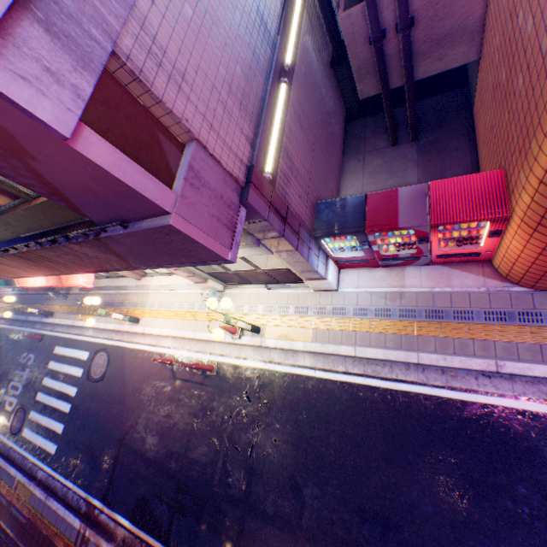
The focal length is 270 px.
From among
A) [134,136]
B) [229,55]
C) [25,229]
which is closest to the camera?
[134,136]

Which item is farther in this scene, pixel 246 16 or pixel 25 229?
pixel 25 229

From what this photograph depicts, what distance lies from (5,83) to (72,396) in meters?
14.0

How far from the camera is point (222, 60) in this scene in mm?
3842

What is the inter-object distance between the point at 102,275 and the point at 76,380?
4857mm

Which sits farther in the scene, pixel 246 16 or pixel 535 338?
pixel 535 338

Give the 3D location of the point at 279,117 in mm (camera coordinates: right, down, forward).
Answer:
(120, -2912, 5105)

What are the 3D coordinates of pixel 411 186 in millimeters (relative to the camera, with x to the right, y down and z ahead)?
(2705, -1700, 5359)

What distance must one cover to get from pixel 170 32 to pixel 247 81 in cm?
154

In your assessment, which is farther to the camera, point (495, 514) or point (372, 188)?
point (372, 188)

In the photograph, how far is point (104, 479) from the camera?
9.48m

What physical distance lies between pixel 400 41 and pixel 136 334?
12471 mm

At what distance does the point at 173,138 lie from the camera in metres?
3.64

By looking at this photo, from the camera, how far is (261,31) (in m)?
4.80

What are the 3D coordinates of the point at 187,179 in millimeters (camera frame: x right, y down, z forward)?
(-1021, -1113, 3252)

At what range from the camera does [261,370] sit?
26.4ft

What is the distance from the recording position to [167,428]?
8.94 meters

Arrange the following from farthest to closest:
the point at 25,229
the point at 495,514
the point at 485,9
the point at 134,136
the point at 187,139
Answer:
the point at 25,229 → the point at 485,9 → the point at 495,514 → the point at 134,136 → the point at 187,139

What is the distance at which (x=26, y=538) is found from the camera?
9.98 meters

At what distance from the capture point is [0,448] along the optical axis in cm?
1324

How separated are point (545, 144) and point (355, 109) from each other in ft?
24.7

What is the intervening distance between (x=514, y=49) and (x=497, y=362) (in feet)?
17.3

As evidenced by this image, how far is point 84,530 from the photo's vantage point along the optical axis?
8.88 m
